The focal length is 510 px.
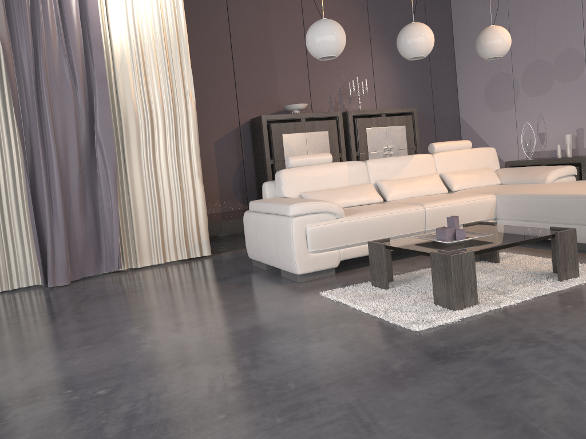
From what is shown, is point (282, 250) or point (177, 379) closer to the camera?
point (177, 379)

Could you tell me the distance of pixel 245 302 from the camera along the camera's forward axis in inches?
118

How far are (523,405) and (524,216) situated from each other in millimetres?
2587

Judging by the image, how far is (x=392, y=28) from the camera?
703 cm

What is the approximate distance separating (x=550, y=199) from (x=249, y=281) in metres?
2.21

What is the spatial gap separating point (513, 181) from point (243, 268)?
8.46 ft

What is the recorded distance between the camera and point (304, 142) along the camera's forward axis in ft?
19.7

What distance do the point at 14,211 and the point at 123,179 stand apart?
880 mm

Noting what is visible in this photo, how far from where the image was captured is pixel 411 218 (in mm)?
3676

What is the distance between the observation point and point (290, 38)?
636cm

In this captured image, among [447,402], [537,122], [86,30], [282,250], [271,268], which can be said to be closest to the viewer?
[447,402]

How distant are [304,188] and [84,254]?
1.90m

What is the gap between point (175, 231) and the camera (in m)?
4.62

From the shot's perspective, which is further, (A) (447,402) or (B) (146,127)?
(B) (146,127)

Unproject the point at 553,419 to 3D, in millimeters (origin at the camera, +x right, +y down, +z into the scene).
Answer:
(731, 634, 1425)

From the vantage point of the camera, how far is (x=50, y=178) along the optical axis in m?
4.01

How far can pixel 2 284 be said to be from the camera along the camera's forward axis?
4029 millimetres

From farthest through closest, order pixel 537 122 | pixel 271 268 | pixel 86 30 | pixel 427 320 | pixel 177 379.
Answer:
pixel 537 122 > pixel 86 30 > pixel 271 268 > pixel 427 320 > pixel 177 379

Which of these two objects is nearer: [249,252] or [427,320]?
[427,320]

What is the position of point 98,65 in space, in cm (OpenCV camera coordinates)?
(-160, -106, 417)

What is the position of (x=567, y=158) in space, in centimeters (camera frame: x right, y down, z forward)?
(305, -40, 563)

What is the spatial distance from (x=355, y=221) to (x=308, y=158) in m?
0.92

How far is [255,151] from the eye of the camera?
19.9 feet
